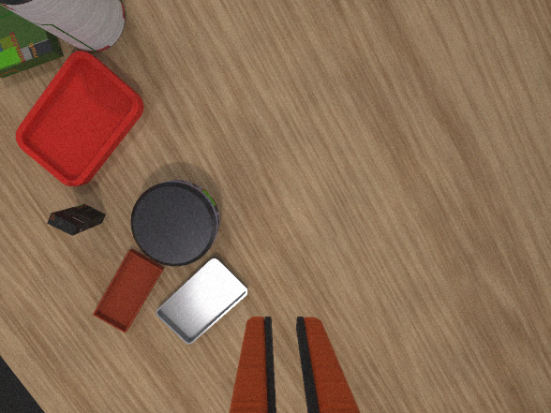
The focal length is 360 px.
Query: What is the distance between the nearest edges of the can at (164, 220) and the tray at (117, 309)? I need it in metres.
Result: 0.014
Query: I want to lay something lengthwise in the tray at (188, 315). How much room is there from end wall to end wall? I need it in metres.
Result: 0.091
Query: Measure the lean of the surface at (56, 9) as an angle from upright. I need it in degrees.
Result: 0
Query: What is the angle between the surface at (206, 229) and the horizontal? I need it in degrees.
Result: 2
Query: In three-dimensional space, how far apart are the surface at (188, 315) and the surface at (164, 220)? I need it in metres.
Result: 0.120
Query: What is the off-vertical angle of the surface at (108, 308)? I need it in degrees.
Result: 90
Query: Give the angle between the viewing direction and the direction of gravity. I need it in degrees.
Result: 8
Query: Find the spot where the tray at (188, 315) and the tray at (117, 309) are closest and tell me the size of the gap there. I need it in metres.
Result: 0.017
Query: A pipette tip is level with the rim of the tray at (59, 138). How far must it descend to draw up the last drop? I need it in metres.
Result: 0.009
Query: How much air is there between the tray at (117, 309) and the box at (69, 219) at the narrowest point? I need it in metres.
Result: 0.041
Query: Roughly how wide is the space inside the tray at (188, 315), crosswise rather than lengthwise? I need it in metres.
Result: 0.051
